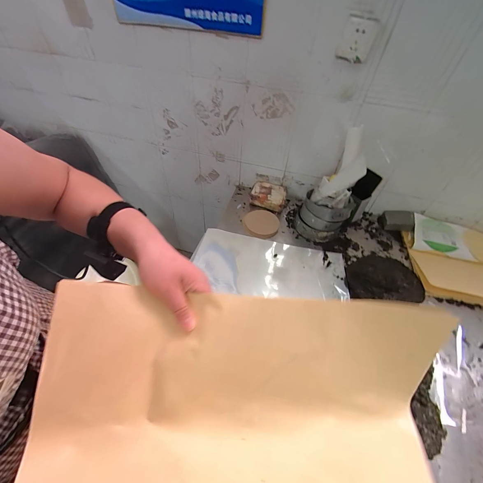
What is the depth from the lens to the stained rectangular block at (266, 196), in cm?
102.6
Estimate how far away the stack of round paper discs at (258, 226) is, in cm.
93.7
